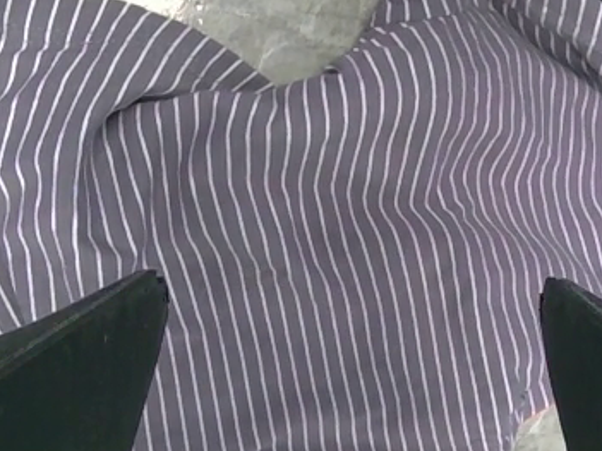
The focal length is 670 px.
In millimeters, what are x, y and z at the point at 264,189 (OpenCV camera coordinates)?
(-13, -13, 248)

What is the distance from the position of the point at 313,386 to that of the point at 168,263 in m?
0.08

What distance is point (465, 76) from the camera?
0.24 metres

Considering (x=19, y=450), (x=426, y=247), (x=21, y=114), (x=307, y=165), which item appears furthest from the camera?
(x=426, y=247)

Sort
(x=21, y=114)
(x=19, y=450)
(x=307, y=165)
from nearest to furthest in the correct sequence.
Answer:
(x=19, y=450) → (x=21, y=114) → (x=307, y=165)

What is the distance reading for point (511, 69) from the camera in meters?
0.25

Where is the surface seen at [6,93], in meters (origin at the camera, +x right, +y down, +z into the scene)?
(-0.093, -0.042, 0.223)

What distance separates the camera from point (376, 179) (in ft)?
0.86

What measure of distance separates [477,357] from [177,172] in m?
0.13

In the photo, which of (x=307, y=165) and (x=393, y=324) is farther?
(x=393, y=324)

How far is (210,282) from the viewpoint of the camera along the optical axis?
257 mm

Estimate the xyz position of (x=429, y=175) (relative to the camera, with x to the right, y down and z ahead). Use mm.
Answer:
(52, -20, 268)

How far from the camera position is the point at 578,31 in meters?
0.23

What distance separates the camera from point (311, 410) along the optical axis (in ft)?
0.91

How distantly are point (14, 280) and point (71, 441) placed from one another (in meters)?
0.14

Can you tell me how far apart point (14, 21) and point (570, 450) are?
0.20 m

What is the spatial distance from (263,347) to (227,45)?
0.12m

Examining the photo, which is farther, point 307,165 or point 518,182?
point 518,182

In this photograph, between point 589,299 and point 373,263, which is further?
point 373,263

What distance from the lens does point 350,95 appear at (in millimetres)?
228

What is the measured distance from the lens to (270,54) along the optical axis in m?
0.24

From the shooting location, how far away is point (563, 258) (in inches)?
11.02

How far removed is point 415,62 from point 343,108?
30 millimetres
